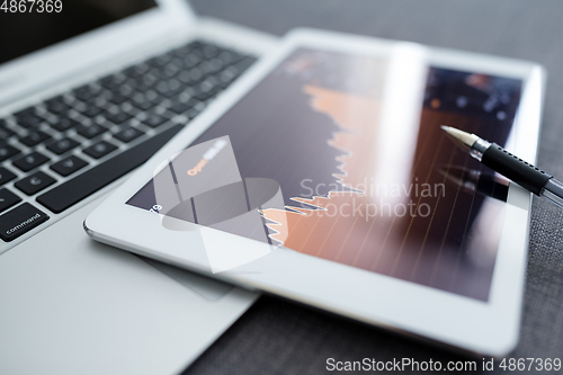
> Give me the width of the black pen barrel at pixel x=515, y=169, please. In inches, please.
0.4 inches
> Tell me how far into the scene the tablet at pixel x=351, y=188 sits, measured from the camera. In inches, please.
9.8 inches
